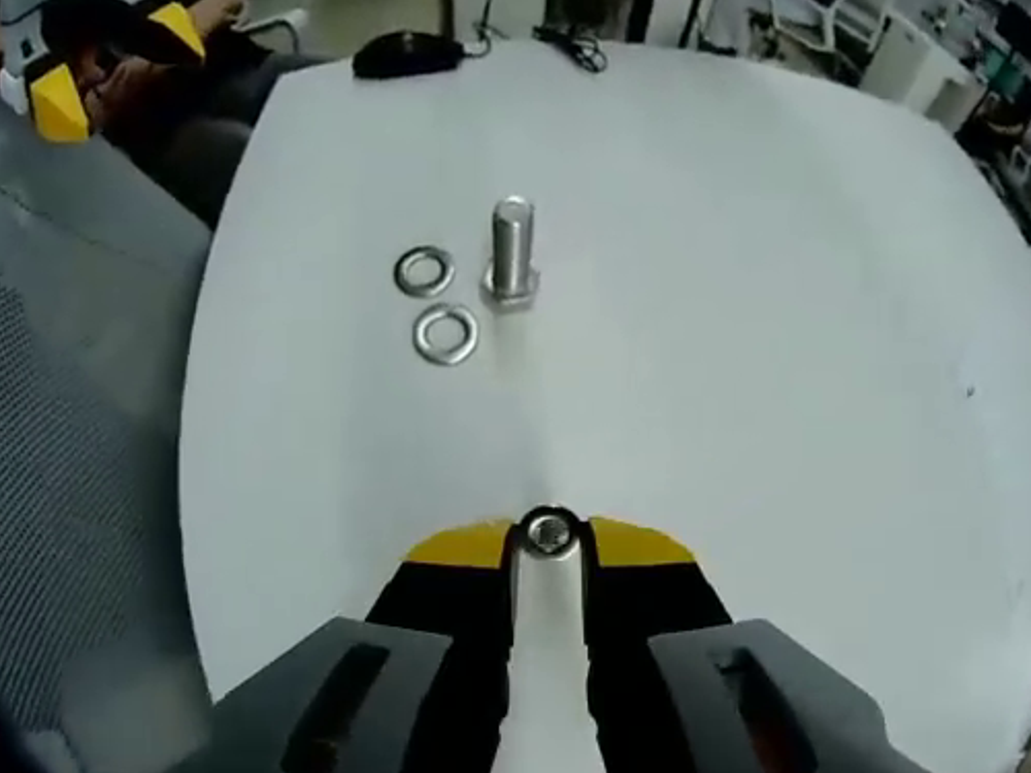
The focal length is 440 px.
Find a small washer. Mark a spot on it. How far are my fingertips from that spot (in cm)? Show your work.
Where the fingertips would meet: pixel (572, 506), depth: about 12.8 cm
Small washer: pixel (444, 355), depth: about 22.7 cm
Forward = object depth - fingertip depth = 22.7 - 12.8 = 9.9 cm
Right of the fingertips: about -6.0 cm
Down from the fingertips: about -4.1 cm
Distance = sqrt(forward^2 + right^2 + down^2) = sqrt(9.9^2 + (-6.0)^2 + (-4.1)^2) = 12.3 cm
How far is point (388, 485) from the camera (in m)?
0.19
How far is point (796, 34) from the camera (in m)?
1.57
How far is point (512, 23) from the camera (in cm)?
171.3
